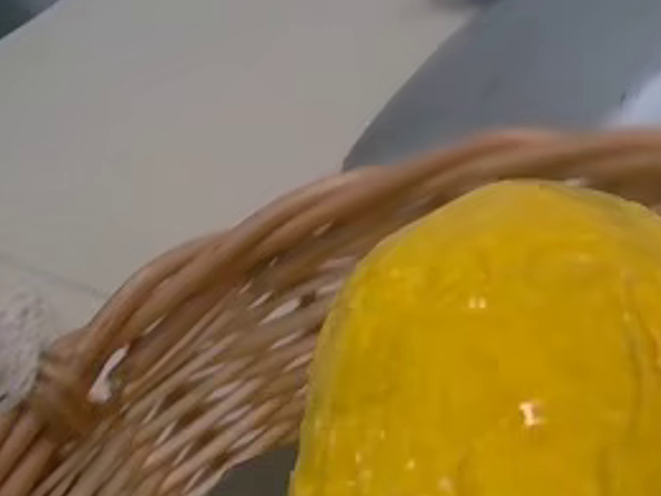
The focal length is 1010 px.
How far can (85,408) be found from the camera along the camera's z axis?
0.191 metres

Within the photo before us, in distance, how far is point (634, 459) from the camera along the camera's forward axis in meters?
0.060

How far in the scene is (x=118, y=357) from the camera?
201 millimetres

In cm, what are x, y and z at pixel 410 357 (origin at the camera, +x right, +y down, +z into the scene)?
(0.5, 0.7, 6.8)

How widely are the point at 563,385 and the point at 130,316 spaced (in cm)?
14.5

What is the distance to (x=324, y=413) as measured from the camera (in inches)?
2.76

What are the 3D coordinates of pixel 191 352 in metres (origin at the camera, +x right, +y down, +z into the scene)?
(-0.028, 0.022, 0.210)

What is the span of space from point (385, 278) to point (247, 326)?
143mm

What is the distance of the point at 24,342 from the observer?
182 millimetres

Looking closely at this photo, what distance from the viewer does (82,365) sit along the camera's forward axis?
18.8 centimetres

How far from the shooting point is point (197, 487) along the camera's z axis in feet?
0.702

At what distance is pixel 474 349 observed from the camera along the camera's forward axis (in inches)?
2.62

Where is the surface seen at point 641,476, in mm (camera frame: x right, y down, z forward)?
(19, 14, 59)

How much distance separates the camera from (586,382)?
64mm
